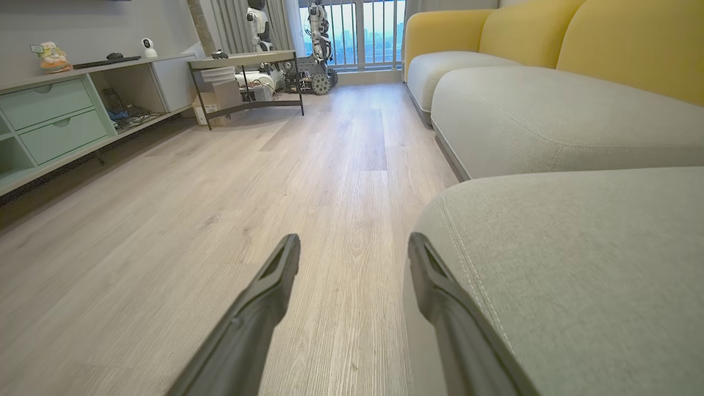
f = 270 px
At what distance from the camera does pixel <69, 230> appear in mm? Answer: 1042 millimetres
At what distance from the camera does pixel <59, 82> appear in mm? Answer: 1217 millimetres
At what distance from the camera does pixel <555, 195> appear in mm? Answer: 333 millimetres
